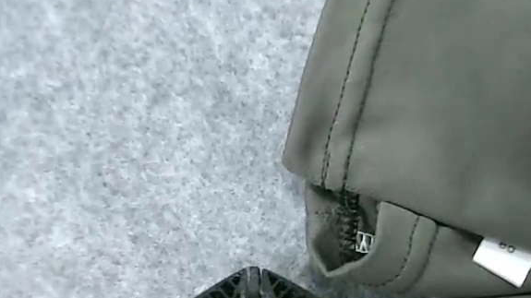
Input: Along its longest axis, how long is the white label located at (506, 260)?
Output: Roughly 15 millimeters.
